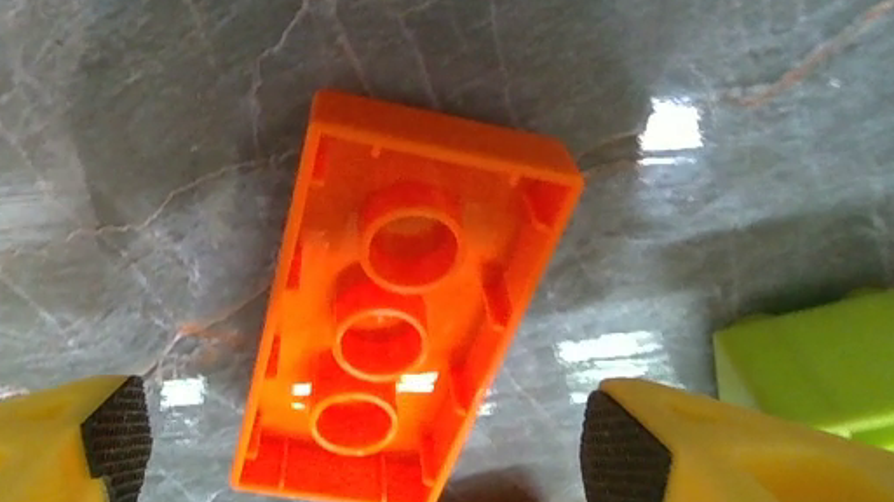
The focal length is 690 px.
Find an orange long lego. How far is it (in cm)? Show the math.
Location: (408, 300)
Edge pixels: (271, 286), (510, 339)
Size in the image = sqrt((510 - 271)^2 + (339 - 286)^2) = 245 px
True size: about 3.2 cm
Distance = focal length * true size / size in the image = 690 * 3.2 / 245 = 9.0 cm
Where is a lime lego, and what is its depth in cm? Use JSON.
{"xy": [825, 361], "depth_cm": 9.2}
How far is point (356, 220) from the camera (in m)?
0.088
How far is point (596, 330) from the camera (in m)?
0.107
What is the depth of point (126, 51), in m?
0.085
